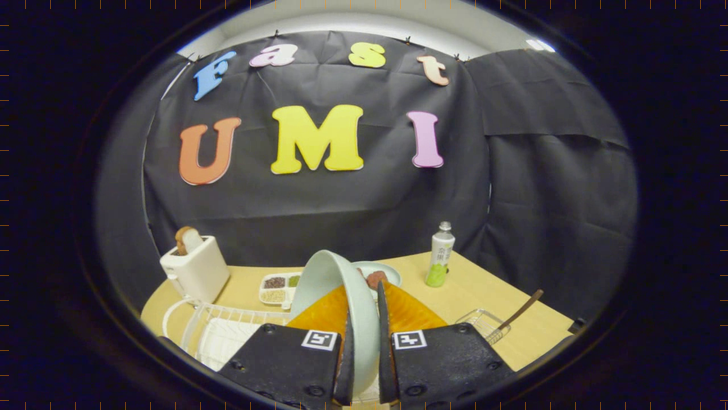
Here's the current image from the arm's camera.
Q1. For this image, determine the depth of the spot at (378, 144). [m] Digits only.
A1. 0.686

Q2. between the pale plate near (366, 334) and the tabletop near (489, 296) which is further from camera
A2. tabletop

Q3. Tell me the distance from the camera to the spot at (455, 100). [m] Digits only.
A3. 0.742

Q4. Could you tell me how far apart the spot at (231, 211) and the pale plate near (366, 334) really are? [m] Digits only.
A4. 0.716

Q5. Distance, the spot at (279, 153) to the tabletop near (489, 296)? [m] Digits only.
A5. 0.872

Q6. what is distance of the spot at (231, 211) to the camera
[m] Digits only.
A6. 0.558

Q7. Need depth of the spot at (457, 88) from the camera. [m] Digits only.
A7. 0.734

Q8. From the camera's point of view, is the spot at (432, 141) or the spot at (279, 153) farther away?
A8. spot at (432, 141)

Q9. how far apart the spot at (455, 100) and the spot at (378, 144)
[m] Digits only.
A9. 0.586

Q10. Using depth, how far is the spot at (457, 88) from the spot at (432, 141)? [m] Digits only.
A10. 0.506

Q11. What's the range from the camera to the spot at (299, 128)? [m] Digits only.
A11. 0.588

